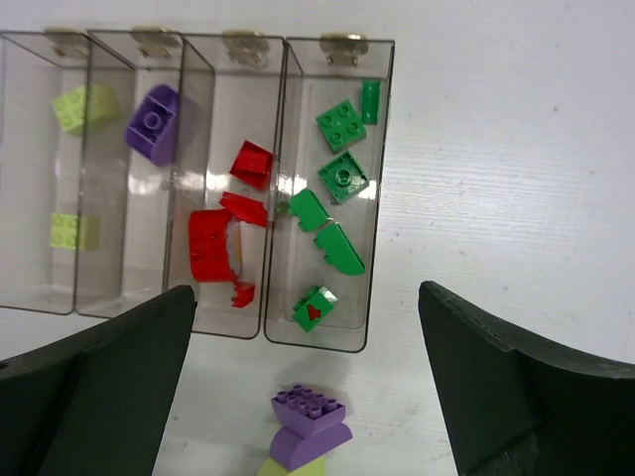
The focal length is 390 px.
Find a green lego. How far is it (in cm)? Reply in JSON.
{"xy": [340, 124], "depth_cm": 32.2}
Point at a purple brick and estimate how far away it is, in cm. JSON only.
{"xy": [151, 129], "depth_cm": 32.2}
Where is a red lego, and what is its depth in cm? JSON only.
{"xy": [252, 164], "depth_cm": 32.0}
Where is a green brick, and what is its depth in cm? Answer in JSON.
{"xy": [63, 222], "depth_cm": 35.7}
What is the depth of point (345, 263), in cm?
31.4
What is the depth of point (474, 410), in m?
0.097
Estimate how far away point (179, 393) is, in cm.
37.1
